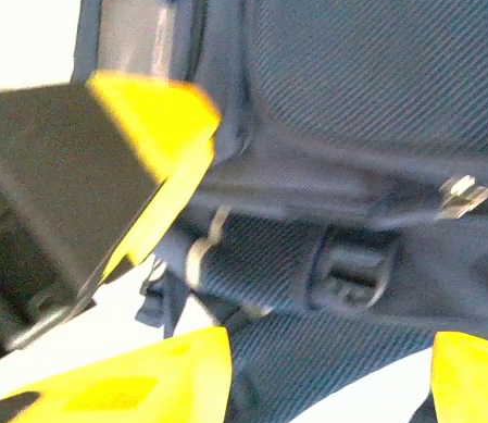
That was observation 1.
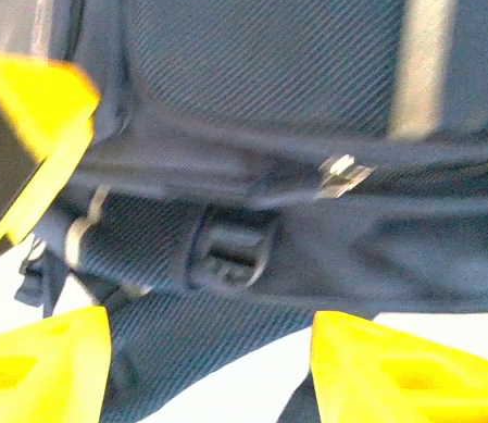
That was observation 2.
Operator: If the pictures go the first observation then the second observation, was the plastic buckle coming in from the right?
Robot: yes
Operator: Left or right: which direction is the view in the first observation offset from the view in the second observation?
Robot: left
